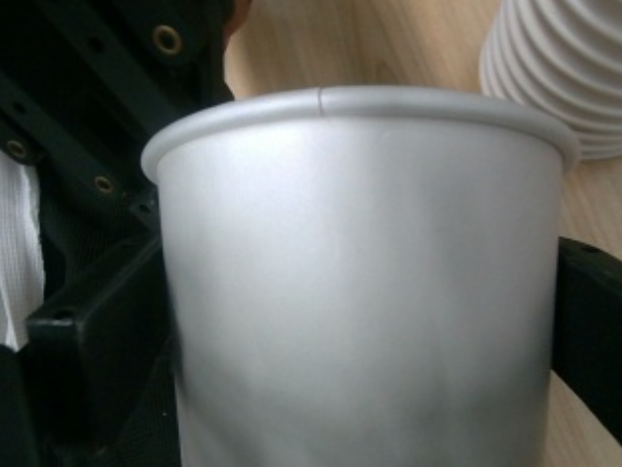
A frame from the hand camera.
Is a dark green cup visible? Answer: nope
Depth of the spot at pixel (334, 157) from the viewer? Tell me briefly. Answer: Estimated at 6.0 cm.
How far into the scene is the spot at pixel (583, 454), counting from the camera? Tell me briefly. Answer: 18.1 cm.
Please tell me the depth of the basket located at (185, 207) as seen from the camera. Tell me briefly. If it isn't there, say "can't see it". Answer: can't see it
